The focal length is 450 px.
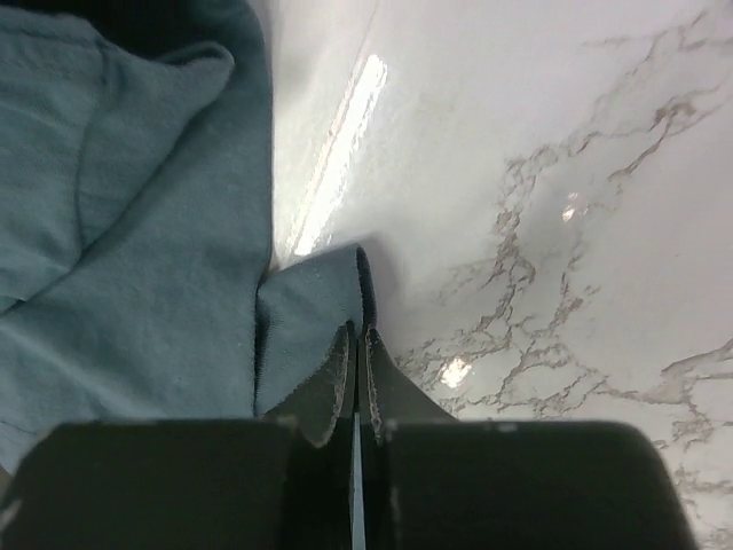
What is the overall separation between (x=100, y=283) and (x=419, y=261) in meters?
0.122

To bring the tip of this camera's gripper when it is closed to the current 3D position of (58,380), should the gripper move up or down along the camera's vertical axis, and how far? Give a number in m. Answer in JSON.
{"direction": "down", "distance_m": 0.023}

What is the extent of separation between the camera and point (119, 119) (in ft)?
0.371

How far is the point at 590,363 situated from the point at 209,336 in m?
0.132

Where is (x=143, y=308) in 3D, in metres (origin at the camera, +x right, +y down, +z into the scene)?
(-0.085, 0.012, 0.170)

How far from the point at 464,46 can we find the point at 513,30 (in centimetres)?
1.3

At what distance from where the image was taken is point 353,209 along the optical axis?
0.148 m

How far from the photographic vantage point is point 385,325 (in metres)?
0.159

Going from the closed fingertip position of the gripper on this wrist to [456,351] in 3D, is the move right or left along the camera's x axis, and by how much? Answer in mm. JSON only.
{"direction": "right", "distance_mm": 33}

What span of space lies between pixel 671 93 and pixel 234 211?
134 mm

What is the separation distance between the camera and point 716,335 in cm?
12.7

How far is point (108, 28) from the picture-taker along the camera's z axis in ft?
0.431

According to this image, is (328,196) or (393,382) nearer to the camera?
(393,382)

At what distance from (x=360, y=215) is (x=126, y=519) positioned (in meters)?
0.125

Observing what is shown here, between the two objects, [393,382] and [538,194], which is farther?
[538,194]

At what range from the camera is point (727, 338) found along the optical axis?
0.126 metres

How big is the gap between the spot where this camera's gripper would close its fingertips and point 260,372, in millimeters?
45

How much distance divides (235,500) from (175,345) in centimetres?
15.4

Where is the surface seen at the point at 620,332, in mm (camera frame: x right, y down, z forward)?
(77, 17, 134)

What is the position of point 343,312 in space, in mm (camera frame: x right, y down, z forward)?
(-7, 12, 152)

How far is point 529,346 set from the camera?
0.475ft

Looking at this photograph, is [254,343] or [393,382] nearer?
[393,382]

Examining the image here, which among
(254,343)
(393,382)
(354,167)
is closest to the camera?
(393,382)

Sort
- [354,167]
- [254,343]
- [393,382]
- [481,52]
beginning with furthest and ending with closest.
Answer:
[254,343]
[354,167]
[481,52]
[393,382]

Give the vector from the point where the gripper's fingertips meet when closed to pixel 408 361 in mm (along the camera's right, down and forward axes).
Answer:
(17, 10, 11)

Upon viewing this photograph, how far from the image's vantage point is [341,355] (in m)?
0.116

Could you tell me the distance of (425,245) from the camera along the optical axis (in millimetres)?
144
